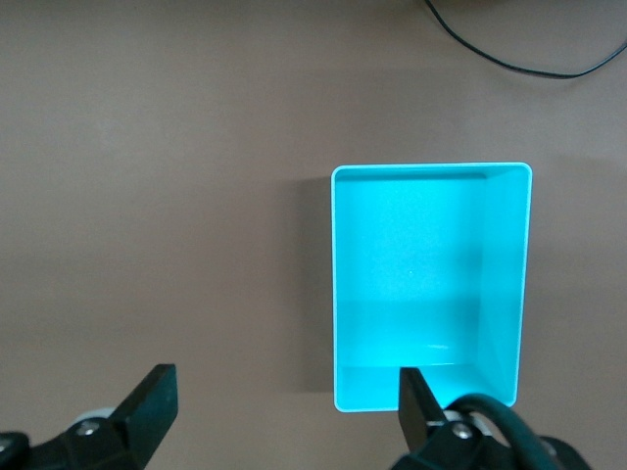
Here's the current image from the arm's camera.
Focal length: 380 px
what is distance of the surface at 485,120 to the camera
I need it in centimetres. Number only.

53.8

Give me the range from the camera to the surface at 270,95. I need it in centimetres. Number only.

53.2

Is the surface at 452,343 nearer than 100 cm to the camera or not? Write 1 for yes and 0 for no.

1

